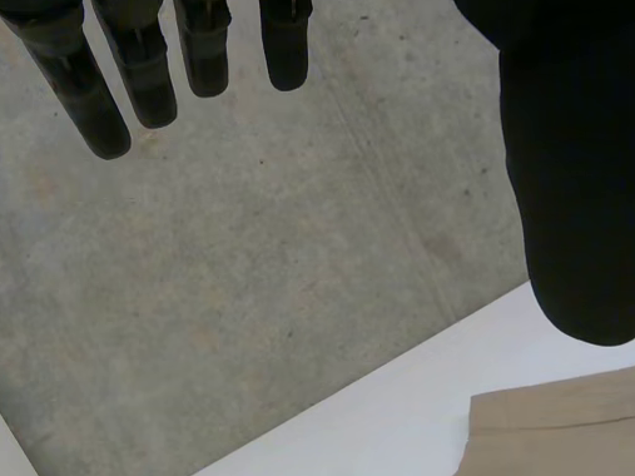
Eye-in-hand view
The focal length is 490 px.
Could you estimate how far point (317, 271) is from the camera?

About 65.4cm

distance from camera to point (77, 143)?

About 60.6cm

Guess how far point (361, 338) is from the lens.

About 66.3cm

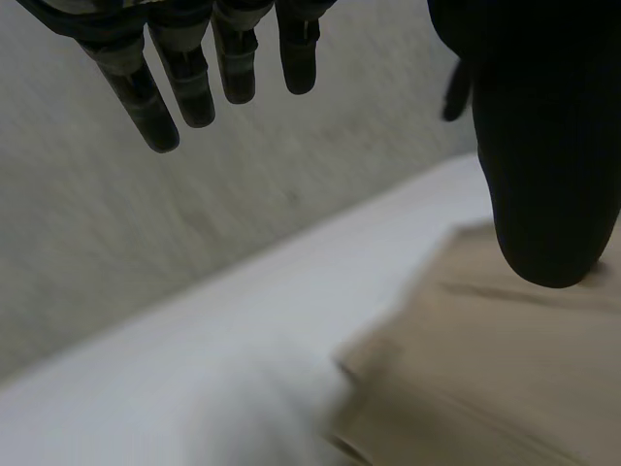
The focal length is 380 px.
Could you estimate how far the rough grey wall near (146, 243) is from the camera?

About 60.3cm

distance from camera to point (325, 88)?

About 73.3cm

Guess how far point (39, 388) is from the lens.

About 49.0cm

